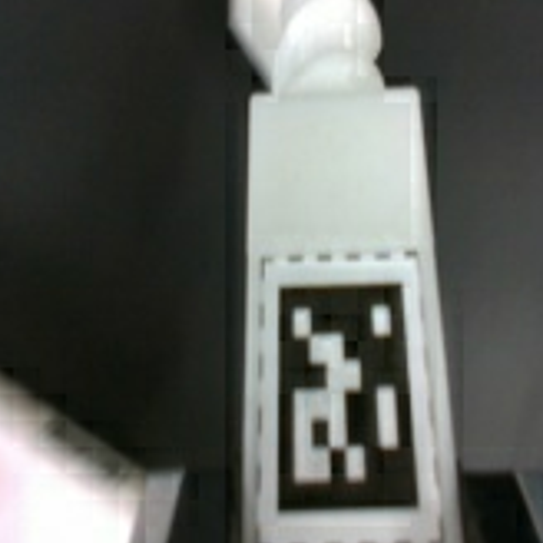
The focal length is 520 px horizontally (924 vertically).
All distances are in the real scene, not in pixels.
| point x=501, y=445 / point x=183, y=322 distance | 12 cm |
| camera depth of point x=501, y=445 | 19 cm |
| point x=488, y=144 depth value | 20 cm |
| camera range to point x=226, y=84 | 19 cm |
| distance from point x=494, y=180 to point x=1, y=157 | 18 cm |
